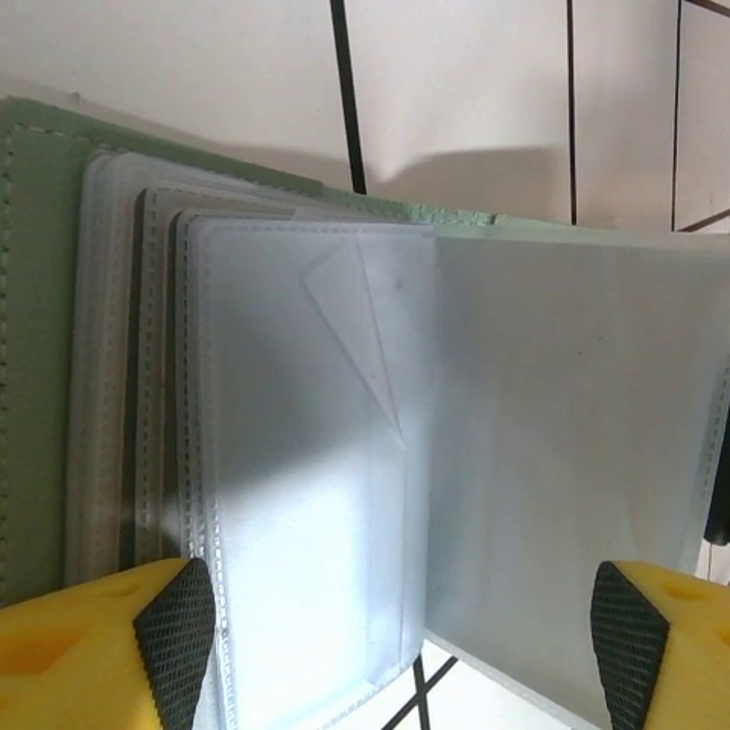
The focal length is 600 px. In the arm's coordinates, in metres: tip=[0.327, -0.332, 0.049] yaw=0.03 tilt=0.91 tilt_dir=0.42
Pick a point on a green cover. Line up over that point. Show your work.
Green cover: pixel (37, 145)
Where the gripper would land: (282, 535)
Error right in the image ≈ -0.033 m
Error up in the image ≈ 0.066 m
Image right, in the arm's axes = (cos(yaw), sin(yaw)) = (cos(0.03), sin(0.03)) = (1.000, 0.030)
Image up, in the arm's axes = (-sin(yaw), cos(yaw)) = (-0.030, 1.000)
Move = error right × image right + error up × image up = -0.033 × (1.000, 0.030) + 0.066 × (-0.030, 1.000) = (-0.035, 0.065) m
Goal = tip + move = (0.327, -0.332) + (-0.035, 0.065) = (0.292, -0.267) m
Distance to move = √((-0.035)² + 0.065²) = 0.074 m
Lined up already (within 0.02 m)? 0.074 ≥ 0.02, so no
